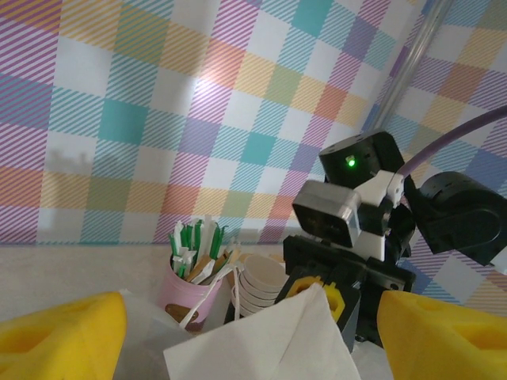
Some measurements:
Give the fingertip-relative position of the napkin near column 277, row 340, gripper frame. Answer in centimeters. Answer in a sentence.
It's 1.7 cm to the right, 9.6 cm down and 6.4 cm forward.
